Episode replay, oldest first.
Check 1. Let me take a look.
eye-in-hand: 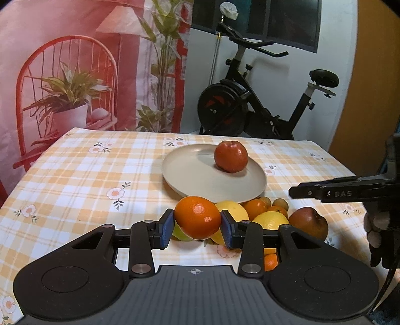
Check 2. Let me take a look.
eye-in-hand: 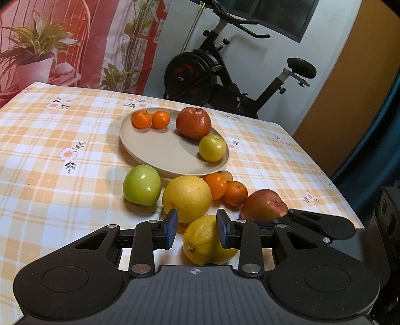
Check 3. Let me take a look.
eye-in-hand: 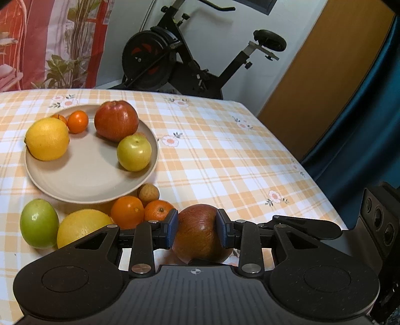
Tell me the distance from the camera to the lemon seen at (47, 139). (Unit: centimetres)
17.3
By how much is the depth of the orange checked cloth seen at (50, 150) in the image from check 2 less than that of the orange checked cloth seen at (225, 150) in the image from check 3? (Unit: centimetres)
14.7
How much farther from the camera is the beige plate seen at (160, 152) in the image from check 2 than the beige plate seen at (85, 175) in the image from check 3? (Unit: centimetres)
9.0
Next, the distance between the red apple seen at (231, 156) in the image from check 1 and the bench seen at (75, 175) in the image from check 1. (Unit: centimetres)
31.0
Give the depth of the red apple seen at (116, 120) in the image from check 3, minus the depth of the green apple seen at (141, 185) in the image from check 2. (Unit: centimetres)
4.6
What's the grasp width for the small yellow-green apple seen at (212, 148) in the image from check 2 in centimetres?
4.8
